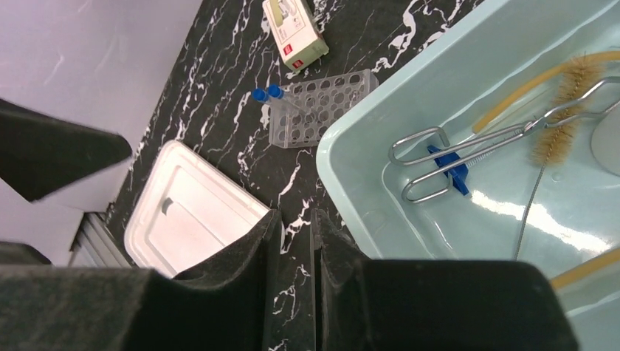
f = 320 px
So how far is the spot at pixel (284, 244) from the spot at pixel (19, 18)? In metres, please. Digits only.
0.494

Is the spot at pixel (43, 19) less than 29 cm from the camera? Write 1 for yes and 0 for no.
0

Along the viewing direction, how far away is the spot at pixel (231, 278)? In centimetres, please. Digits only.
7.0

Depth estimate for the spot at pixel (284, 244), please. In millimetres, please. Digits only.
418

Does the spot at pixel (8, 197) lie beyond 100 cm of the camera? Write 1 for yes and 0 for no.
0

